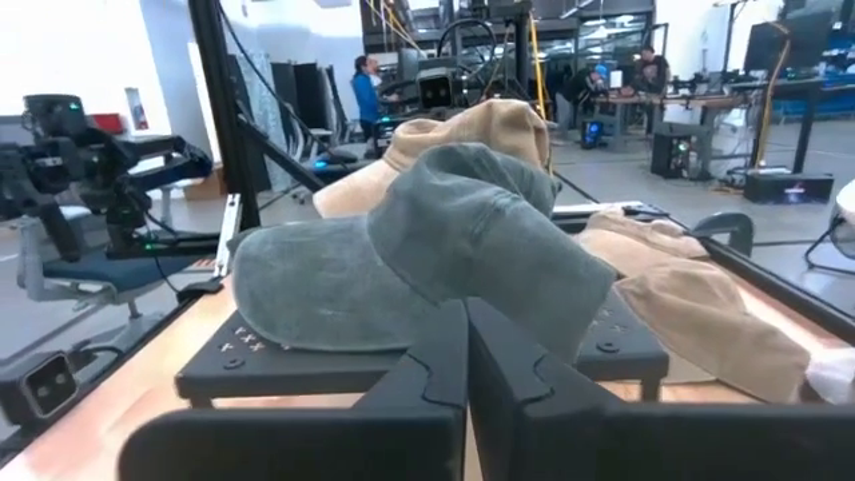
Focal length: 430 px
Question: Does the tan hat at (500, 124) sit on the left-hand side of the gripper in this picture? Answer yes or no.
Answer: No.

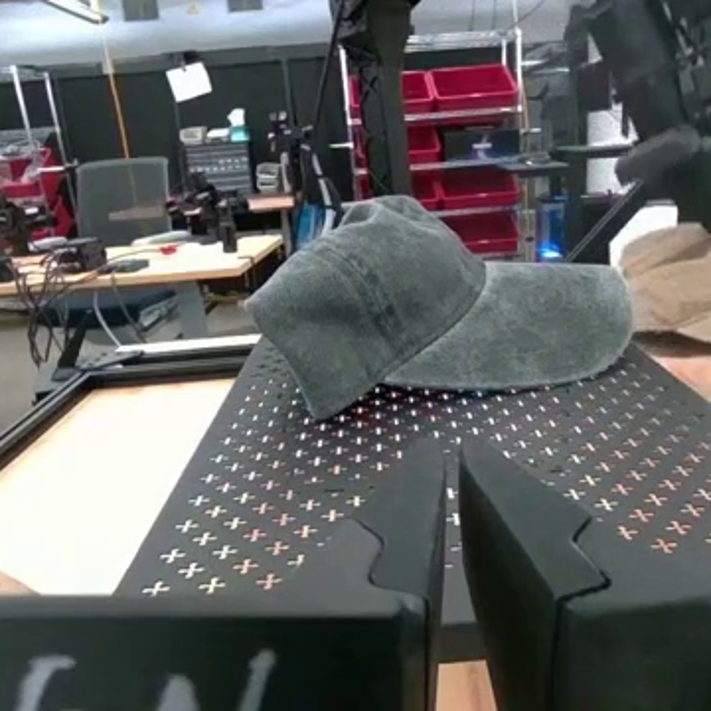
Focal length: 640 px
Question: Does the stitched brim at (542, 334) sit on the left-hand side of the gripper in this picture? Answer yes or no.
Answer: No.

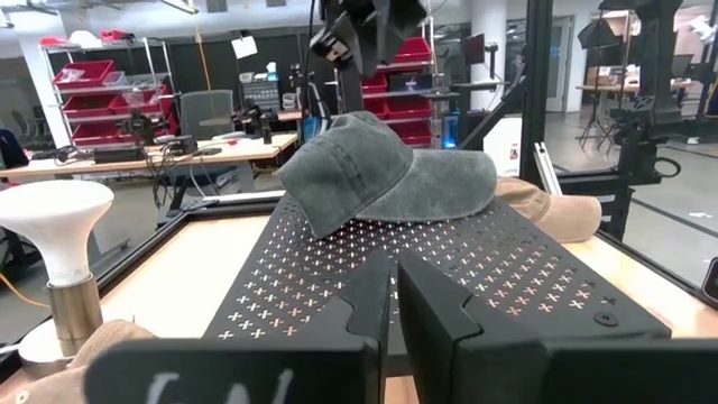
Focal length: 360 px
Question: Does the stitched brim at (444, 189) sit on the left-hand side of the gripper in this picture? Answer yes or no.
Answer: No.

